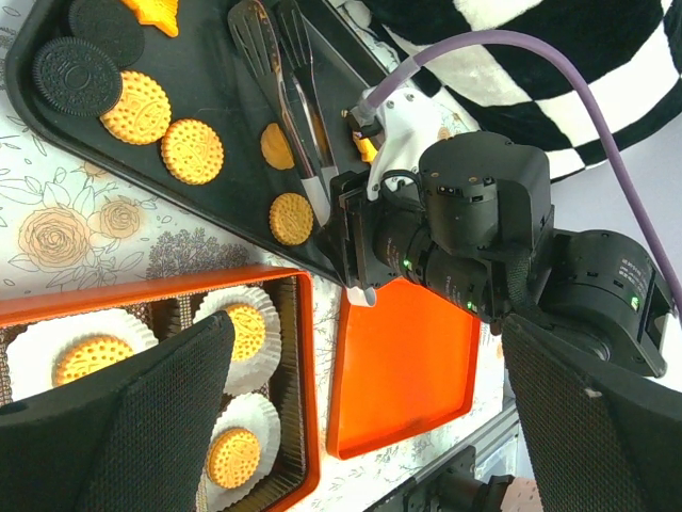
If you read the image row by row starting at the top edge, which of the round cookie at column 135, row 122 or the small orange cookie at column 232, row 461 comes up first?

the round cookie

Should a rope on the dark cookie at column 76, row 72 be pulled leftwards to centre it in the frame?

no

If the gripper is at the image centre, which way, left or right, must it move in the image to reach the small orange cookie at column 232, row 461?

left

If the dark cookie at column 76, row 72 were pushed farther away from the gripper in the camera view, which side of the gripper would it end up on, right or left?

left

